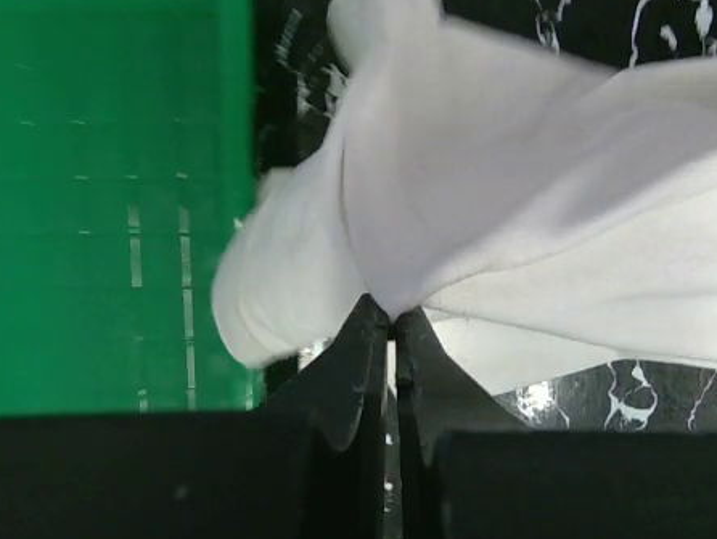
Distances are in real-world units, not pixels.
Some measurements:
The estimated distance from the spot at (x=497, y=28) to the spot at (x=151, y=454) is 305mm.
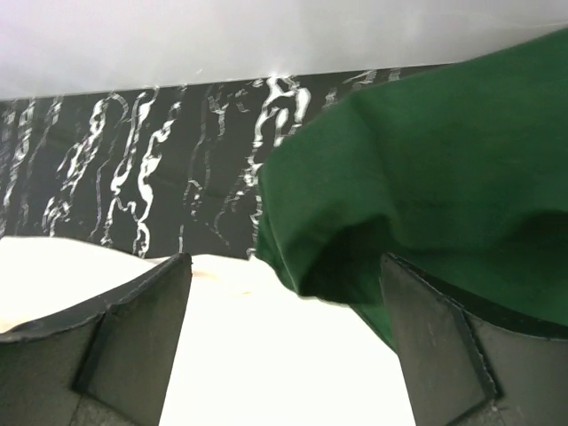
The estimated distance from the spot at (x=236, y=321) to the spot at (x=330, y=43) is 199mm.
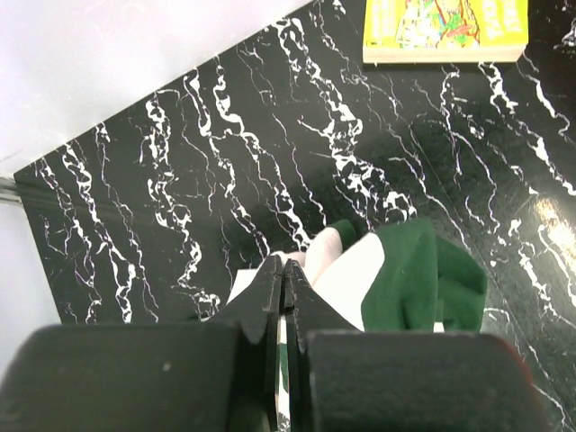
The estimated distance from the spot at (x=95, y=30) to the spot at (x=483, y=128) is 494mm.
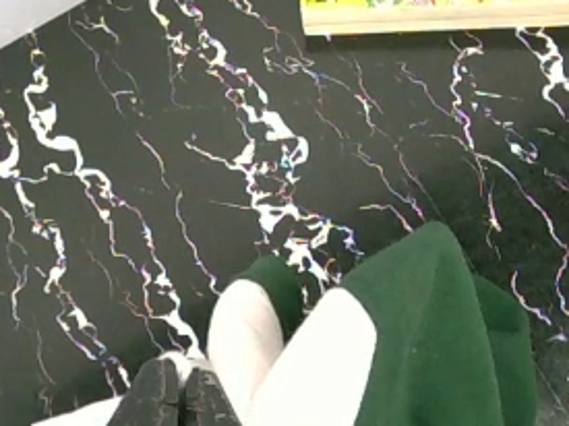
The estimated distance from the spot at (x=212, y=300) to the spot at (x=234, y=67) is 182mm.
